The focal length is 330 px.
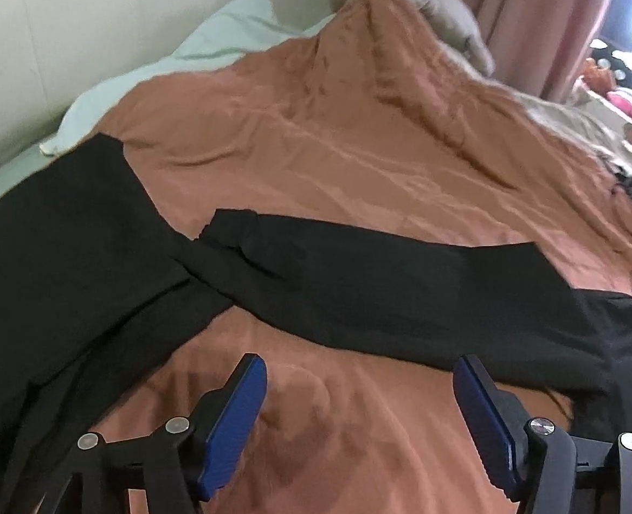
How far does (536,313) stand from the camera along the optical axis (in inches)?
10.57

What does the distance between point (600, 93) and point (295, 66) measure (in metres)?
1.563

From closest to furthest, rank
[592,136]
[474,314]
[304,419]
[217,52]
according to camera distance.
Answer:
[304,419]
[474,314]
[217,52]
[592,136]

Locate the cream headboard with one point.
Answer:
[83, 2]

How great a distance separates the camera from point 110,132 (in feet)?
1.262

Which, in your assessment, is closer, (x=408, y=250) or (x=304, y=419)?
(x=304, y=419)

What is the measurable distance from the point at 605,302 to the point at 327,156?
16.82 inches

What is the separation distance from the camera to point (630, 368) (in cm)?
23.4

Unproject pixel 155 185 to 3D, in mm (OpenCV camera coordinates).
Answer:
(-191, -84, 357)

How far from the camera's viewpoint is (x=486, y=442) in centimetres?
6.9

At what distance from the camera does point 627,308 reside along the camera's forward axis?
30.9 cm

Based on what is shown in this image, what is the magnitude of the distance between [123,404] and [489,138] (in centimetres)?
64.6

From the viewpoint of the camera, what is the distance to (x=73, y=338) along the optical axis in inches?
6.52

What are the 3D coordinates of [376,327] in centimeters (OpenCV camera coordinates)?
(4.7, 5.6, 25.6)

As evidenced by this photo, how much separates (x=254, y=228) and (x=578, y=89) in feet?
4.947

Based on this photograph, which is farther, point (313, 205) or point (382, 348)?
point (313, 205)

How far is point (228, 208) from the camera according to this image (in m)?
0.347

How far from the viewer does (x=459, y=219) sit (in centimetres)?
40.8

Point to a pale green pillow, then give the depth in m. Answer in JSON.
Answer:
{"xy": [203, 51], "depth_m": 0.547}

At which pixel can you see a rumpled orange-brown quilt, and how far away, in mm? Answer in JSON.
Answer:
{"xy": [354, 154], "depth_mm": 467}
